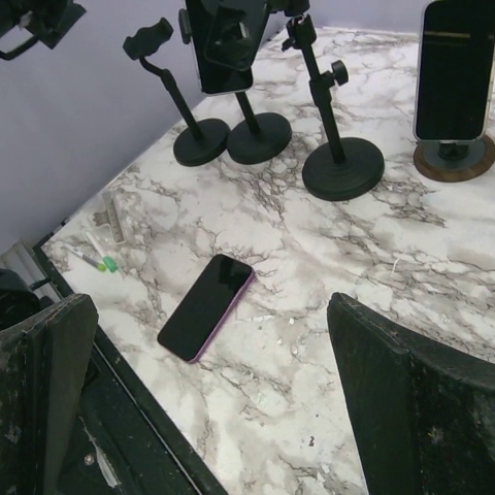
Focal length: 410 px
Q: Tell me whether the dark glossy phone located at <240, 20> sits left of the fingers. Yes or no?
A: No.
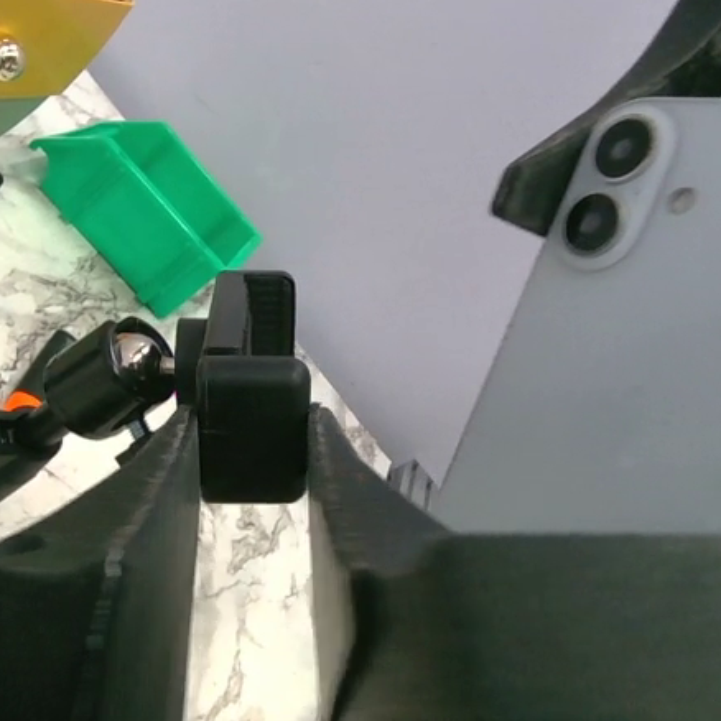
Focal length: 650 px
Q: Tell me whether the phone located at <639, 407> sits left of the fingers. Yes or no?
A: No.
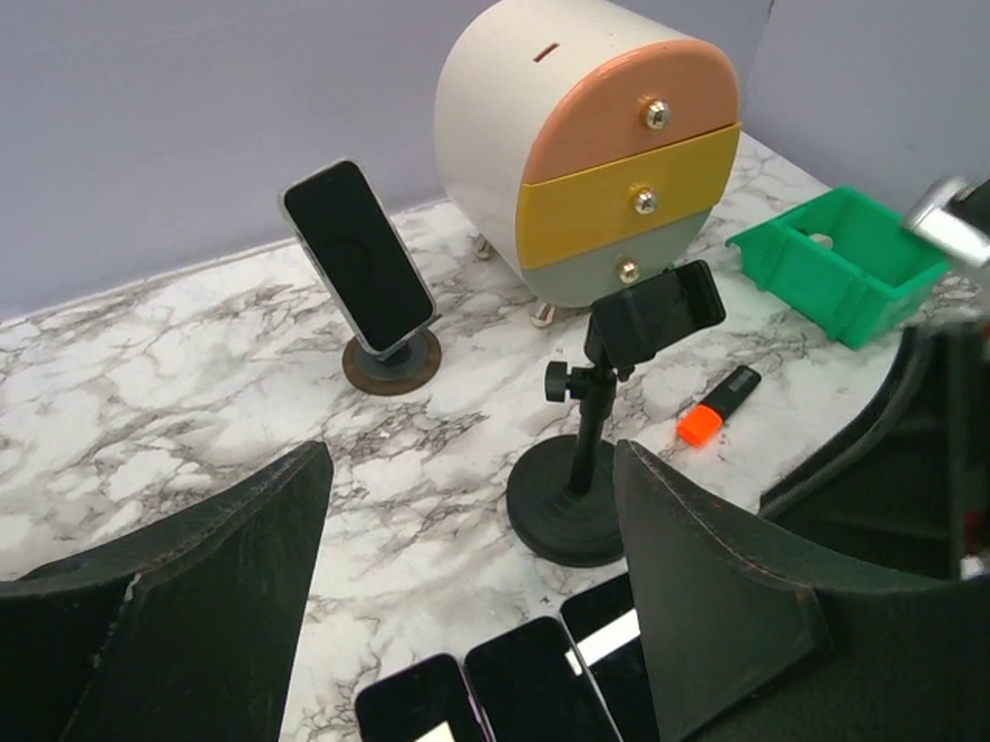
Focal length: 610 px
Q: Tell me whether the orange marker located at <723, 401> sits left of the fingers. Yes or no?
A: No.
